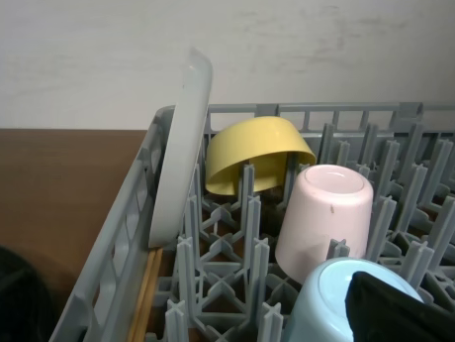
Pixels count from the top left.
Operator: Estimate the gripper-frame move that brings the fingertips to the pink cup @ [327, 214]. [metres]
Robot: Right 0.100 m, then down 0.059 m, then forward 0.132 m
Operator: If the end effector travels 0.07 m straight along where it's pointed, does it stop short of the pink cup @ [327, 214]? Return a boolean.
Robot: True
